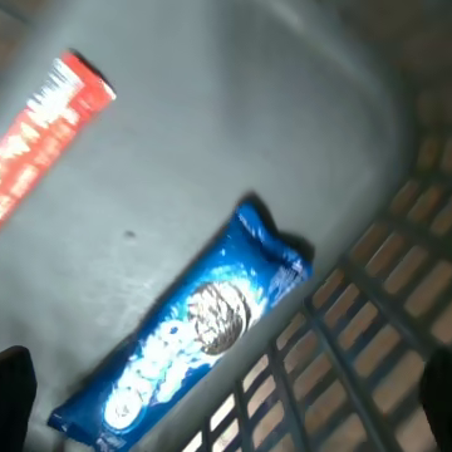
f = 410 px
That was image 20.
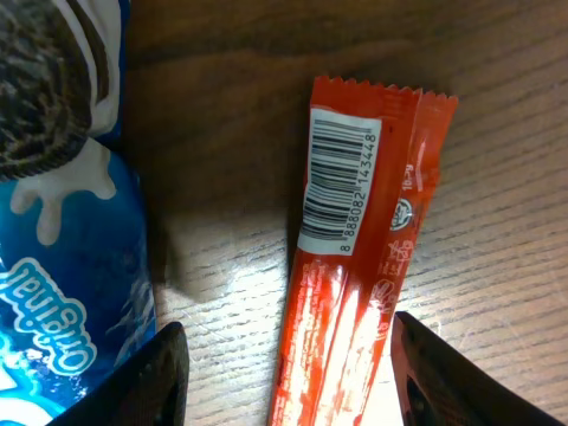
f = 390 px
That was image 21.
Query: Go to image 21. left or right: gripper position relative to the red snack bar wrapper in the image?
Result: left
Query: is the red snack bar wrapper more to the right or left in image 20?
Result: left
